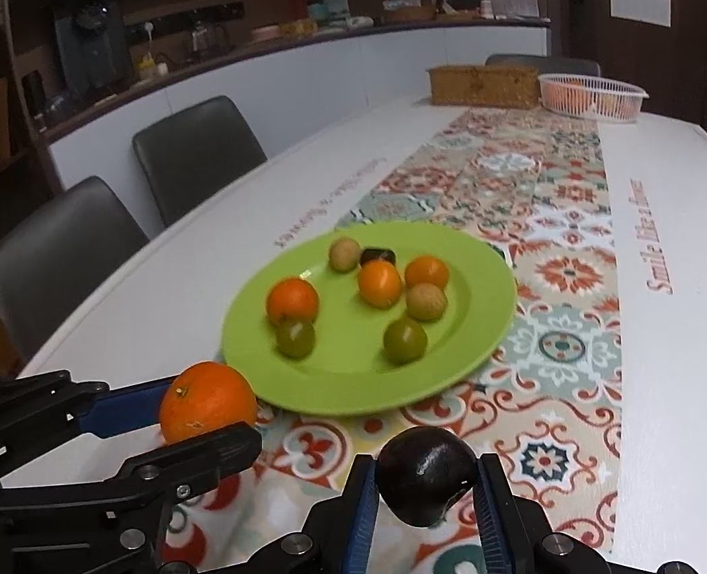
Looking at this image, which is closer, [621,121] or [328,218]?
[328,218]

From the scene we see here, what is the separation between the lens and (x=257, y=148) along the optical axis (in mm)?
1210

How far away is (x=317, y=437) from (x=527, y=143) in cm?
58.8

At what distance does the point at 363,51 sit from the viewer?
1.850m

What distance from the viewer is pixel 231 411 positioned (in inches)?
5.62

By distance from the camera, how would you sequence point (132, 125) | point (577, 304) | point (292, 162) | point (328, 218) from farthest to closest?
point (132, 125) → point (292, 162) → point (328, 218) → point (577, 304)

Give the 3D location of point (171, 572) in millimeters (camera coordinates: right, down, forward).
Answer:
(-39, 52, 61)

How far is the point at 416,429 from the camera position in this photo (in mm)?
111

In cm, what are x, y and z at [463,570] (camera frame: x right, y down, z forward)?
(4.5, 12.6, 14.9)

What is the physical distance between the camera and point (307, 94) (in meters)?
1.567

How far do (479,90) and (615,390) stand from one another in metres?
0.866

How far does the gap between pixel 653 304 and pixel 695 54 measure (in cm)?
226.3

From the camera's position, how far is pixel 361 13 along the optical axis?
6.448 feet

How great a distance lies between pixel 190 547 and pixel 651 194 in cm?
58.5

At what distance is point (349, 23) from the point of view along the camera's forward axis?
6.112ft

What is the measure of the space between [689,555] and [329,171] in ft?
2.064

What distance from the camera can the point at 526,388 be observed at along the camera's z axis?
0.227 metres

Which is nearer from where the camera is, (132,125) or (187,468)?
(187,468)

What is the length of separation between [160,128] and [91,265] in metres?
0.436

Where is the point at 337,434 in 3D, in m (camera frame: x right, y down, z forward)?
(-0.011, 0.085, 0.230)

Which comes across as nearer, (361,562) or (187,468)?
(361,562)

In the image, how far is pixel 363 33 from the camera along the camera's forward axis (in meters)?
1.790

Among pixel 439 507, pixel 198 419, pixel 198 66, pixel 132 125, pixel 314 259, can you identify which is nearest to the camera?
pixel 439 507
